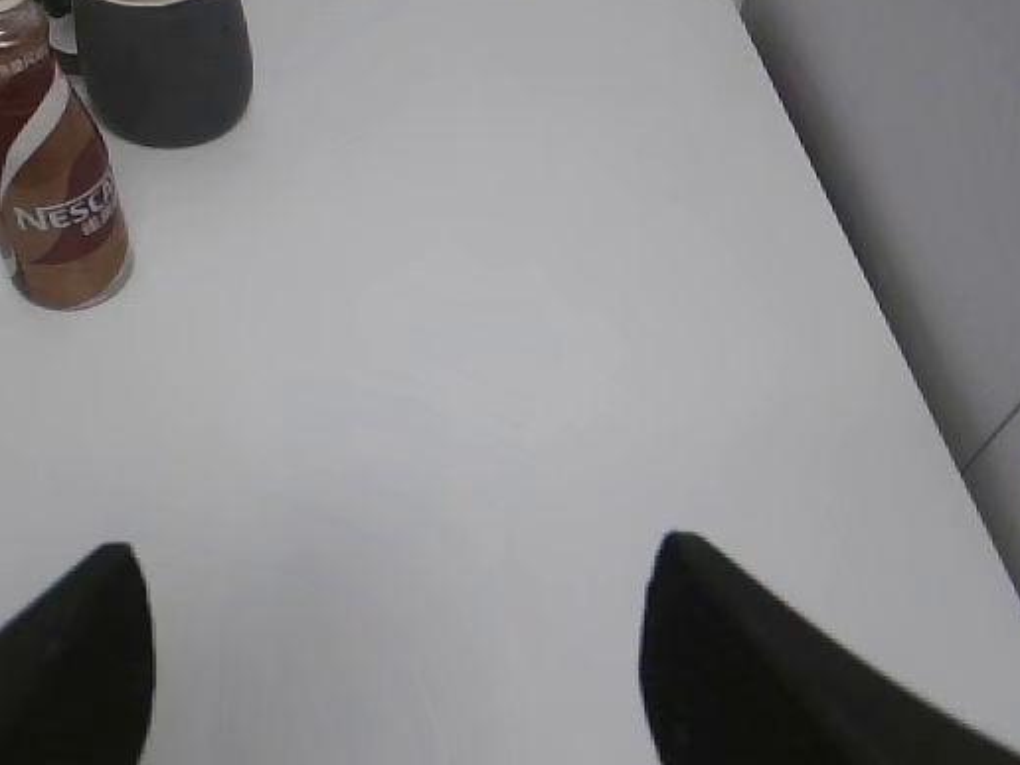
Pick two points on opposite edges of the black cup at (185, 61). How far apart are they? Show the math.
Real size ~ 8.7 cm
Endpoints: (80, 61), (252, 61)
Size in the image = 252 - 80 = 172 px
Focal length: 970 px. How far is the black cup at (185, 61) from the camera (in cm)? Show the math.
Depth = focal length * real size / size in the image = 970 * 8.7 / 172 = 49.1 cm
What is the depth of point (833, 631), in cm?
37.1
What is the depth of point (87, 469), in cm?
40.0
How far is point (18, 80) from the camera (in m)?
0.368
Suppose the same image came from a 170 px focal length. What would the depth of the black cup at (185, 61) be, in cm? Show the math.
Depth = focal length * real size / size in the image = 170 * 8.7 / 172 = 8.6 cm
